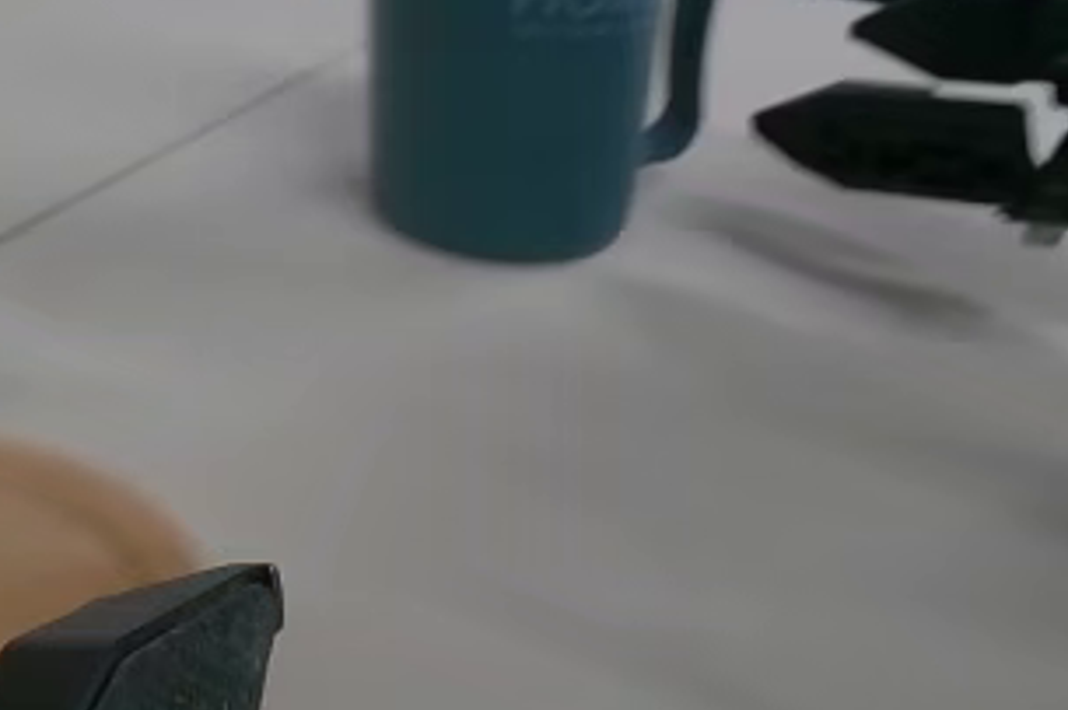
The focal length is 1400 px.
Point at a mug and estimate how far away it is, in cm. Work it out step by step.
Position in the image: (523, 40)
Endpoints: (369, 45), (656, 45)
Span in pixels = 656 - 369 = 287 px
Real span: about 7.5 cm
Distance = focal length * real span / span in pixels = 1400 * 7.5 / 287 = 36.6 cm
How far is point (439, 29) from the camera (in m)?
0.34
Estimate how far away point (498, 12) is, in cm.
33.7
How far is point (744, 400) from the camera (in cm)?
33.5
